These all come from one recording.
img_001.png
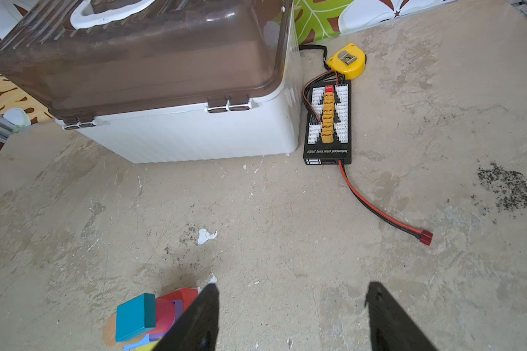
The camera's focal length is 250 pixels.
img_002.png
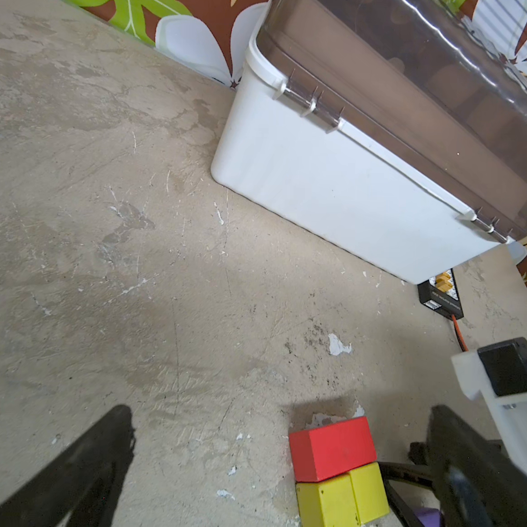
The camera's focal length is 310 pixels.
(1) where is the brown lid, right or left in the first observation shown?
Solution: left
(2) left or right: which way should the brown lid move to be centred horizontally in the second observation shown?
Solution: left
